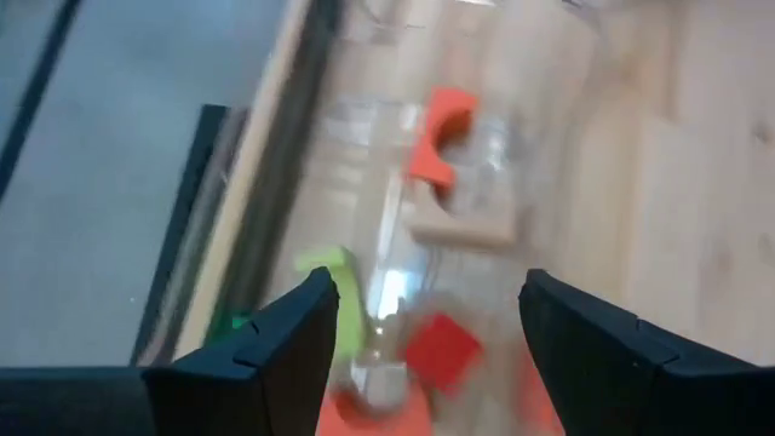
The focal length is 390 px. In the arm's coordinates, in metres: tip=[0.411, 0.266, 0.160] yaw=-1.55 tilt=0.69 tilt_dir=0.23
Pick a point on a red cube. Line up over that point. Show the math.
Red cube: at (442, 351)
Going straight down, the gripper lands at: (442, 316)
Offset right in the image ≈ 0.000 m
Offset up in the image ≈ -0.016 m
Image right, in the arm's axes = (cos(yaw), sin(yaw)) = (cos(-1.55), sin(-1.55)) = (0.021, -1.000)
Image up, in the arm's axes = (-sin(yaw), cos(yaw)) = (1.000, 0.021)
Move = offset right × image right + offset up × image up = 0.000 × (0.021, -1.000) + (-0.016) × (1.000, 0.021) = (-0.016, 0.000) m
Goal = tip + move = (0.411, 0.266) + (-0.016, 0.000) = (0.395, 0.266) m
Length of the move = √((-0.016)² + 0.000²) = 0.016 m
Already lined up (within 0.02 m)? 0.016 < 0.02, so yes
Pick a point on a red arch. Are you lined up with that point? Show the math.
Red arch: at (438, 127)
Going straight down, the gripper lands at: (442, 316)
Offset right in the image ≈ 0.002 m
Offset up in the image ≈ 0.115 m
Image right, in the arm's axes = (cos(yaw), sin(yaw)) = (cos(-1.55), sin(-1.55)) = (0.021, -1.000)
Image up, in the arm's axes = (-sin(yaw), cos(yaw)) = (1.000, 0.021)
Move = offset right × image right + offset up × image up = 0.002 × (0.021, -1.000) + 0.115 × (1.000, 0.021) = (0.115, 0.000) m
Goal = tip + move = (0.411, 0.266) + (0.115, 0.000) = (0.526, 0.266) m
Length of the move = √(0.115² + 0.000²) = 0.115 m
Lined up (within 0.02 m)? 0.115 ≥ 0.02, so no
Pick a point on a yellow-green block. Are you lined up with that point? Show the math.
Yellow-green block: at (349, 313)
Going straight down, the gripper lands at: (442, 316)
Offset right in the image ≈ -0.057 m
Offset up in the image ≈ 0.006 m
Image right, in the arm's axes = (cos(yaw), sin(yaw)) = (cos(-1.55), sin(-1.55)) = (0.021, -1.000)
Image up, in the arm's axes = (-sin(yaw), cos(yaw)) = (1.000, 0.021)
Move = offset right × image right + offset up × image up = -0.057 × (0.021, -1.000) + 0.006 × (1.000, 0.021) = (0.005, 0.057) m
Goal = tip + move = (0.411, 0.266) + (0.005, 0.057) = (0.416, 0.323) m
Length of the move = √(0.005² + 0.057²) = 0.057 m
Lined up (within 0.02 m)? 0.057 ≥ 0.02, so no
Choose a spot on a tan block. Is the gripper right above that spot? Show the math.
Tan block: at (466, 224)
Going straight down, the gripper lands at: (442, 316)
Offset right in the image ≈ 0.015 m
Offset up in the image ≈ 0.053 m
Image right, in the arm's axes = (cos(yaw), sin(yaw)) = (cos(-1.55), sin(-1.55)) = (0.021, -1.000)
Image up, in the arm's axes = (-sin(yaw), cos(yaw)) = (1.000, 0.021)
Move = offset right × image right + offset up × image up = 0.015 × (0.021, -1.000) + 0.053 × (1.000, 0.021) = (0.053, -0.014) m
Goal = tip + move = (0.411, 0.266) + (0.053, -0.014) = (0.464, 0.252) m
Length of the move = √(0.053² + (-0.014)²) = 0.055 m
Lined up (within 0.02 m)? 0.055 ≥ 0.02, so no
